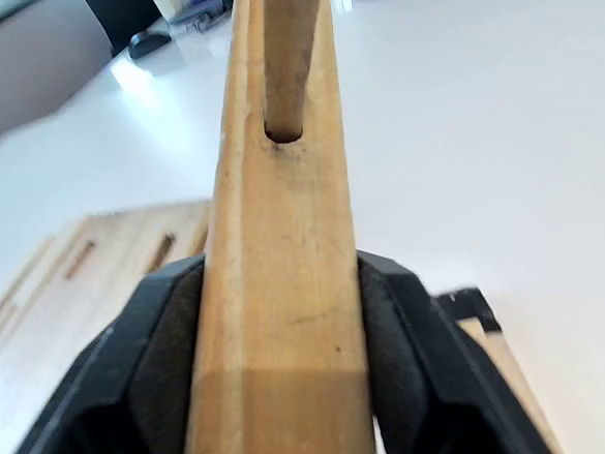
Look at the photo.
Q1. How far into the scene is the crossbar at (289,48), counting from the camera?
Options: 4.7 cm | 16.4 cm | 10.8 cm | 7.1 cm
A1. 7.1 cm

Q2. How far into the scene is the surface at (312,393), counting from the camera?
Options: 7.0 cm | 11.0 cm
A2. 7.0 cm

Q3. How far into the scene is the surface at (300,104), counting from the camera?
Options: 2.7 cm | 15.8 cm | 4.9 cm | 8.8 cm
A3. 8.8 cm

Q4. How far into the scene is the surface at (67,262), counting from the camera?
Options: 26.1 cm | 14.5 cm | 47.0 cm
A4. 26.1 cm

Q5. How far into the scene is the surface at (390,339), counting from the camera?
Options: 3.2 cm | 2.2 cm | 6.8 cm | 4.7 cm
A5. 6.8 cm

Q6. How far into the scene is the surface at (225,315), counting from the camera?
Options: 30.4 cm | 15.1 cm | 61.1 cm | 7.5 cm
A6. 7.5 cm

